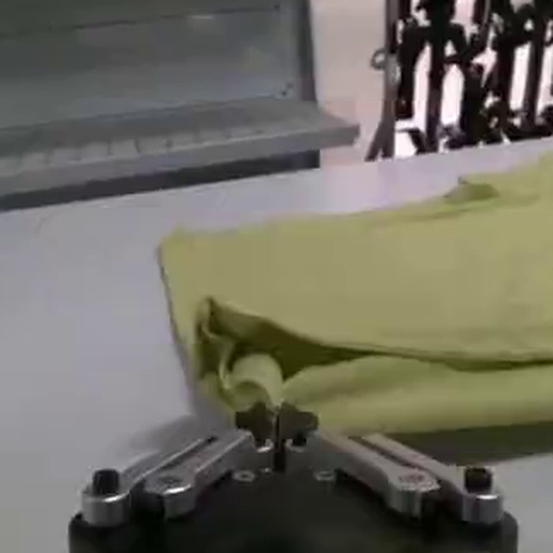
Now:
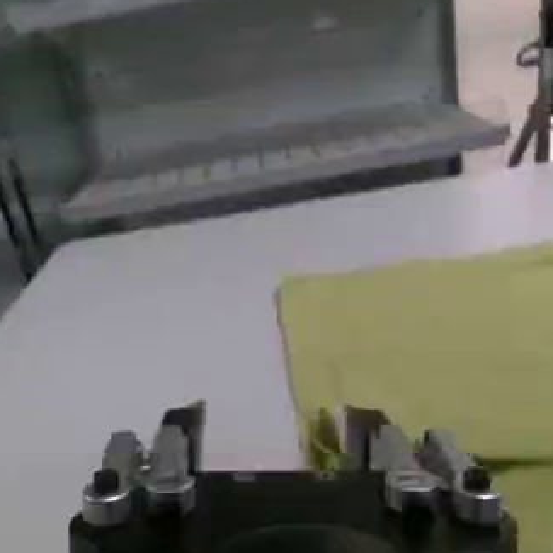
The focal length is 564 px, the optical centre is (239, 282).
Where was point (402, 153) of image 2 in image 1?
[255, 149]
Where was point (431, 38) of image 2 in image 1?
[289, 33]
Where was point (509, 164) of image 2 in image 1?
[366, 158]
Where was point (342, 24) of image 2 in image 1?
[200, 11]
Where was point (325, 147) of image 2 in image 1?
[178, 138]
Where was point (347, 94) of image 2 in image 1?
[206, 85]
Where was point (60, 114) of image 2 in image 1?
out of view
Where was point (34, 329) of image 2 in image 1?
out of view
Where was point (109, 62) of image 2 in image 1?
out of view
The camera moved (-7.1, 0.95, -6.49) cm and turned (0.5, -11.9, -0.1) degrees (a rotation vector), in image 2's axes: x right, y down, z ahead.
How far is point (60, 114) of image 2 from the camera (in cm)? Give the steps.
Match in image 1: out of view, so can't triangulate
Estimated depth: about 129.6 cm
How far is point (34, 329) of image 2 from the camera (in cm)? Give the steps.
Match in image 1: out of view, so can't triangulate
Estimated depth: about 50.5 cm
